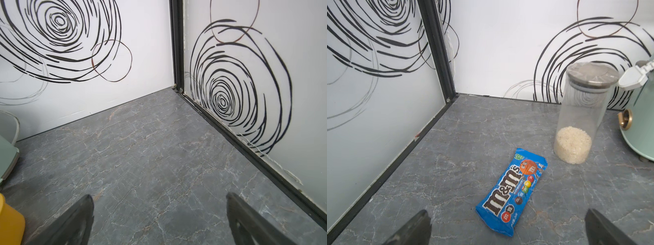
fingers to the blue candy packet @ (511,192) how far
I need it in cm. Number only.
16.7

